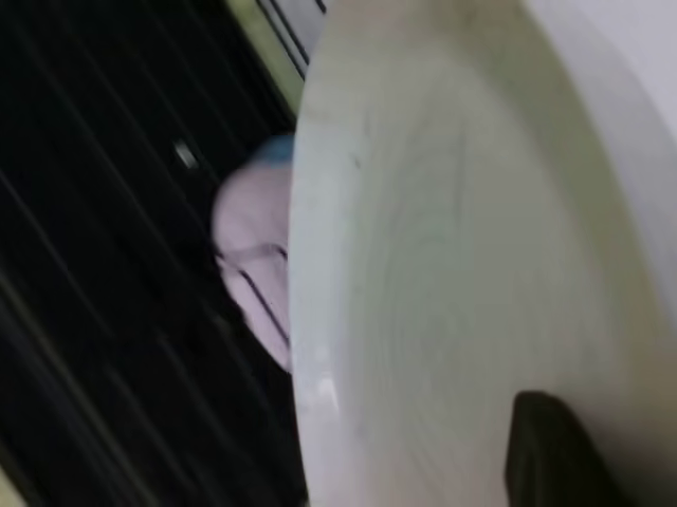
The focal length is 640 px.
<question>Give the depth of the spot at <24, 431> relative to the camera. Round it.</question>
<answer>38 cm, roughly.</answer>
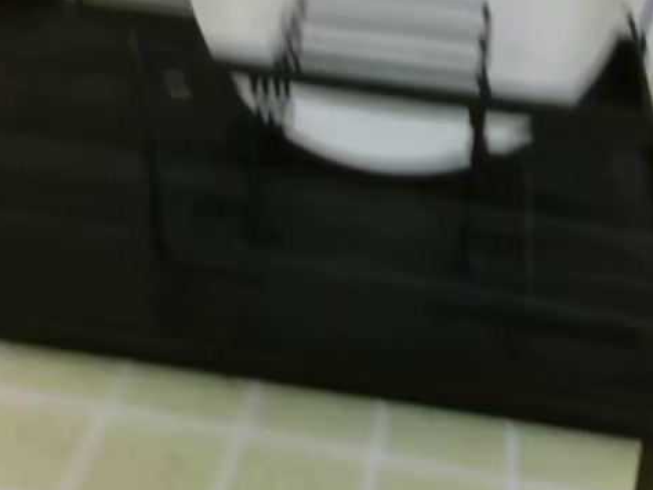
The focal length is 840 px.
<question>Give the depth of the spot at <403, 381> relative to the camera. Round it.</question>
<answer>32 cm, roughly.</answer>
